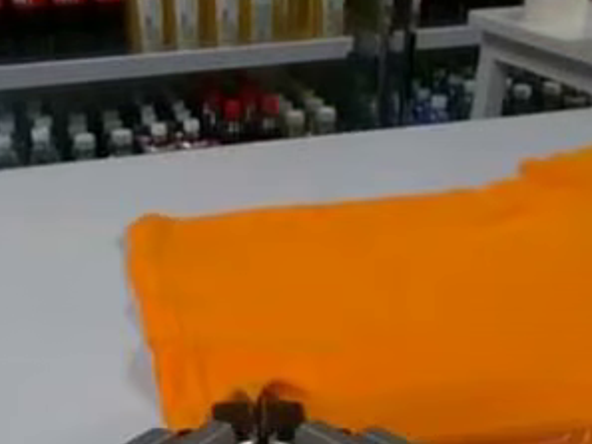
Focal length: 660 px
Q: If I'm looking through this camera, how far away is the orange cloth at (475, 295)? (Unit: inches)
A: That's 15.0 inches.
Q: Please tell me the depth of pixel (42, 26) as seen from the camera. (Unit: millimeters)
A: 1138 millimeters.
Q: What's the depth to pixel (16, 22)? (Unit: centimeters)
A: Approximately 111.6 centimeters.
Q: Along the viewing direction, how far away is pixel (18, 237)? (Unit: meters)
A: 0.421 meters.
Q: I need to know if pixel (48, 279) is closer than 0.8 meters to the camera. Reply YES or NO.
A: YES.
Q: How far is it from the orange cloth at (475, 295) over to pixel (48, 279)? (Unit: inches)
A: About 9.7 inches, straight-line.
